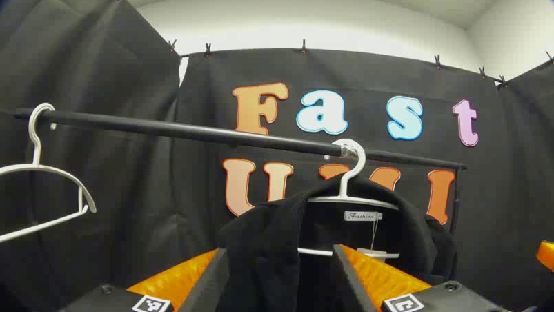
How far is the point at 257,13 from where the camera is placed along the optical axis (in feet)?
4.994

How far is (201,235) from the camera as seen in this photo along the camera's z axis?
1.111m

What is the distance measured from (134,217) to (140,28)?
1.035 meters

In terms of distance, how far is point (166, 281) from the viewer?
91mm

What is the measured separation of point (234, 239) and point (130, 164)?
2.578 ft

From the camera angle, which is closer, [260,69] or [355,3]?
[260,69]

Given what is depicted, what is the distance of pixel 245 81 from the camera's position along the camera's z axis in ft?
3.984

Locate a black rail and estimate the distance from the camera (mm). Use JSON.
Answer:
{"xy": [170, 130], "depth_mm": 242}

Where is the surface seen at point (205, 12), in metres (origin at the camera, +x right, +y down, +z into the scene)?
(-0.687, -1.525, 1.588)

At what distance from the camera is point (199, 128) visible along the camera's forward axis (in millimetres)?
256

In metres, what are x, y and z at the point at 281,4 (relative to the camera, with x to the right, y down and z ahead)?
(0.031, -1.566, 1.569)

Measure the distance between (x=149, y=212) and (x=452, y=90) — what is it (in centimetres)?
183.4

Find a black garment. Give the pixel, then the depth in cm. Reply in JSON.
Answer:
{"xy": [281, 285], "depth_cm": 28.1}

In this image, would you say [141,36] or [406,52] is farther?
[406,52]

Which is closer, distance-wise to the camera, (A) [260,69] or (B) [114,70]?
(B) [114,70]

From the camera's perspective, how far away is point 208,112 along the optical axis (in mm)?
1217

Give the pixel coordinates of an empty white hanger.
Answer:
(25, 195)

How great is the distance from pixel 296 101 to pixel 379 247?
37.90 inches

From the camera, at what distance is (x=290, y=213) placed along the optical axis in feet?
0.991

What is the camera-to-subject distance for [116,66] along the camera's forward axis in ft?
2.257
